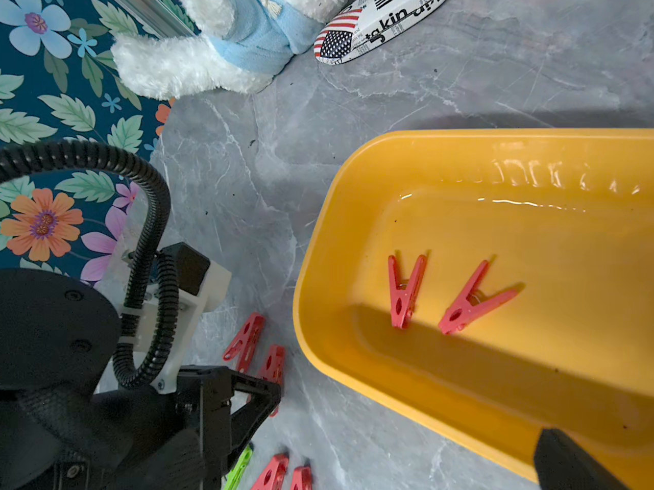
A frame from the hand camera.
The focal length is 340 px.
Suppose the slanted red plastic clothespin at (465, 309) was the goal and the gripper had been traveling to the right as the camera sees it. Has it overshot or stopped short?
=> stopped short
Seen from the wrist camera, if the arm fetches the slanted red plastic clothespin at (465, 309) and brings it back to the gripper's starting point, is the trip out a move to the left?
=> no
